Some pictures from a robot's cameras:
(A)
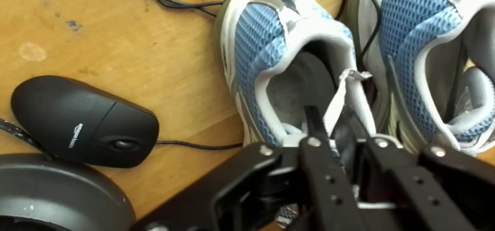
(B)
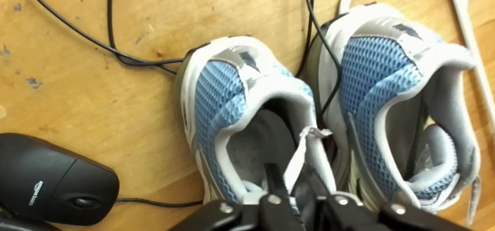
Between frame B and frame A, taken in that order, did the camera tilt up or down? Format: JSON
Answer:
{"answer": "down"}
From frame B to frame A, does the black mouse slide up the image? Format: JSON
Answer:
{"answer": "yes"}
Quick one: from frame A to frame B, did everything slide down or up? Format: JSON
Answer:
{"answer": "down"}
